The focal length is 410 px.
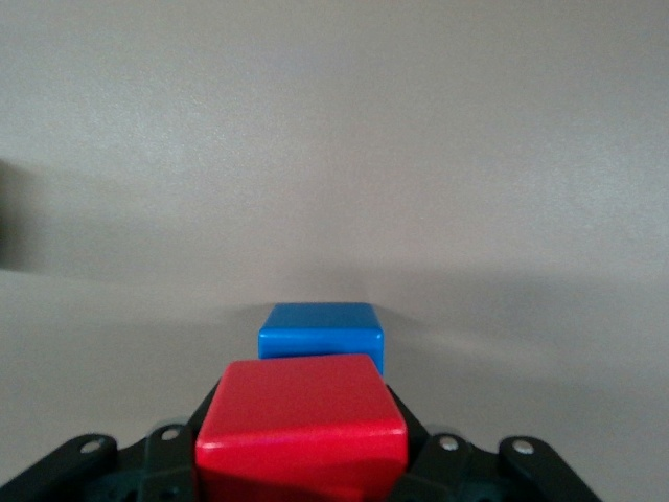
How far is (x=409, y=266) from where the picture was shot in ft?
0.67

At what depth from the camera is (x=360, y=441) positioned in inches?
4.01

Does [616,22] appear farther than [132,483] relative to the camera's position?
Yes

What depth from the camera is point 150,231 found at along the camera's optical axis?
204 mm

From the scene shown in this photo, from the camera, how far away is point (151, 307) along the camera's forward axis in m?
0.21

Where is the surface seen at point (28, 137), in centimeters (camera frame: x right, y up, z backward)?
(-15.4, 5.8, -20.0)

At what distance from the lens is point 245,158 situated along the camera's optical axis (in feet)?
0.66

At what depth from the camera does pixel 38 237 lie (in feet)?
0.67

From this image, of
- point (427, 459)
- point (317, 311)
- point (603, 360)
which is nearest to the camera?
point (427, 459)

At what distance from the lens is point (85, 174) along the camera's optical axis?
20.2cm

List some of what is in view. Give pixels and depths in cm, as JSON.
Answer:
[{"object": "small glossy red block", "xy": [301, 429], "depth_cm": 10.1}, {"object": "small blue cube", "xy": [321, 336], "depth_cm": 15.9}]

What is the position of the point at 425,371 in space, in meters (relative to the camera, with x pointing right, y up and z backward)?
(0.046, -0.062, -0.211)

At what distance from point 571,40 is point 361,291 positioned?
0.16 meters

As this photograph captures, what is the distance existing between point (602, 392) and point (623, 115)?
0.466 ft

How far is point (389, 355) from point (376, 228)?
0.07 m

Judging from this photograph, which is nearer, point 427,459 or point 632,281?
point 427,459

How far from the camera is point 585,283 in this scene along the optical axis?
0.20 metres

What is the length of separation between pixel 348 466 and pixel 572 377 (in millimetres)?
162
